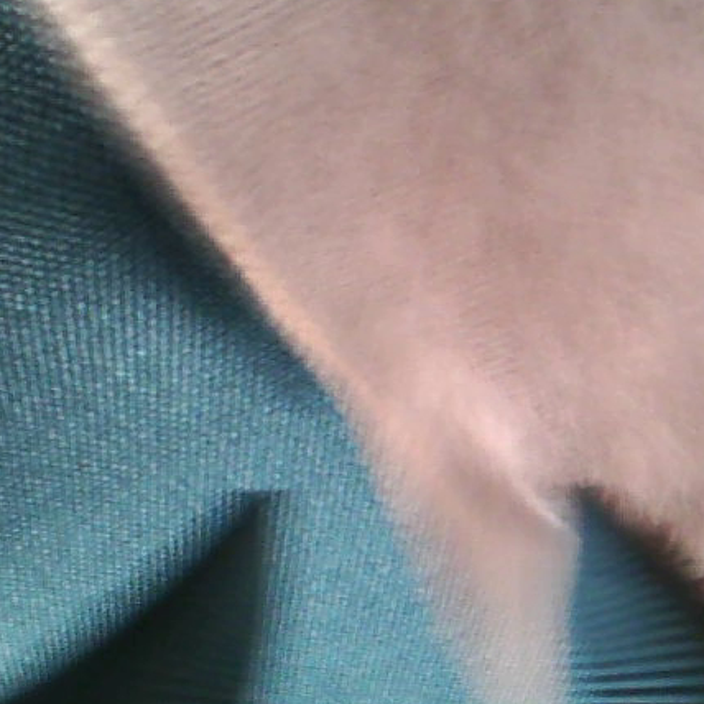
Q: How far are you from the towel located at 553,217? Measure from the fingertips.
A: 5cm
